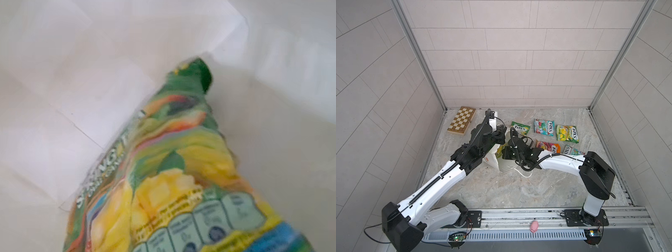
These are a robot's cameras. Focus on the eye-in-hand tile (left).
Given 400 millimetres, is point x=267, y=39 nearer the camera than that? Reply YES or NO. YES
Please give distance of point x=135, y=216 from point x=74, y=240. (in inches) Roughly 2.9 inches
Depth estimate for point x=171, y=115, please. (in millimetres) Roughly 142 millimetres
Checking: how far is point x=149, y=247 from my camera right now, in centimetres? Roughly 9.1 centimetres
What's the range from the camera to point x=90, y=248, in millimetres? Roughly 135 millimetres
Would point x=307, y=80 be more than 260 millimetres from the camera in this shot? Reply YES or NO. NO
